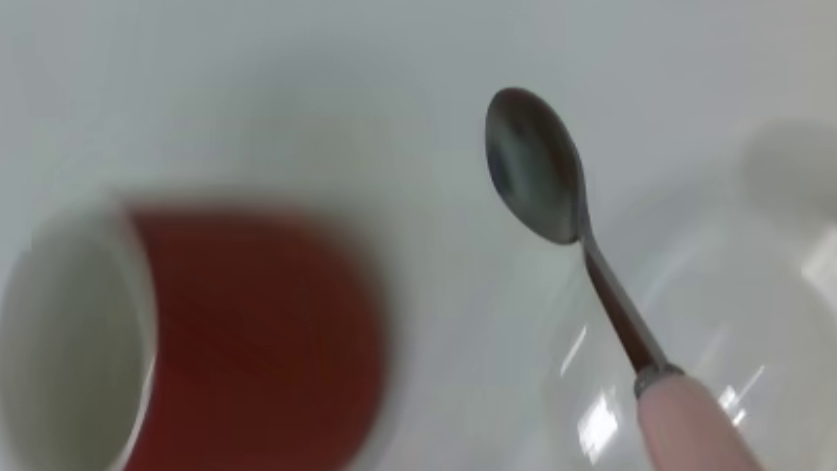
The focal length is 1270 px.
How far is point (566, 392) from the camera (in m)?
0.331
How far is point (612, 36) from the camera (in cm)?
32.8
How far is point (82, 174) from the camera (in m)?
0.493
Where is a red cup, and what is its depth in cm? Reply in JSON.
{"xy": [208, 375], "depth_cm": 32.3}
